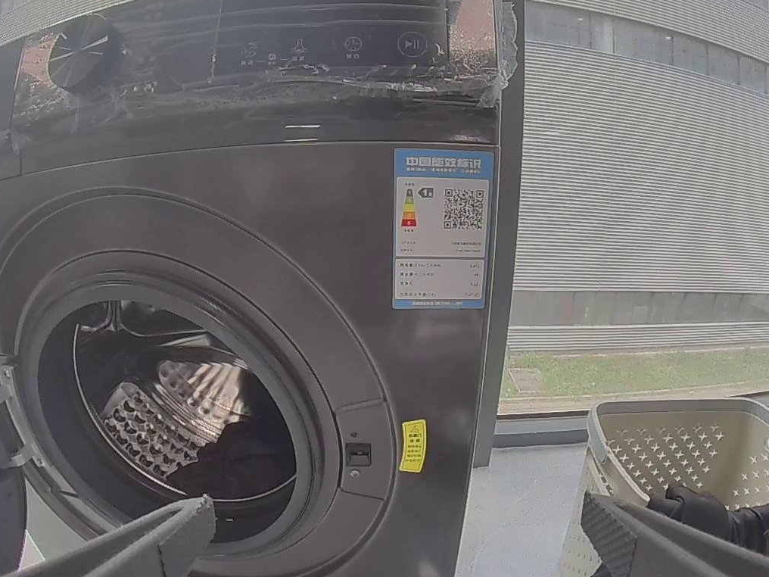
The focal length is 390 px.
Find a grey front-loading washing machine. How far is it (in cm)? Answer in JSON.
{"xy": [205, 221], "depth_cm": 26.4}
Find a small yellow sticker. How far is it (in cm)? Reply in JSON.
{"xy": [412, 456], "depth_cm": 32.2}
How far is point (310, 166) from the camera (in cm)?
25.0
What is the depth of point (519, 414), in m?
1.076
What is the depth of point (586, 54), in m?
0.776
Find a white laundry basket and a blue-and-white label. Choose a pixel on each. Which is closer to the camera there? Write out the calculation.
White laundry basket: pixel (735, 451), depth: about 57.4 cm
Blue-and-white label: pixel (443, 189), depth: about 25.6 cm
Comparison: 25.6 < 57.4
Closer: blue-and-white label
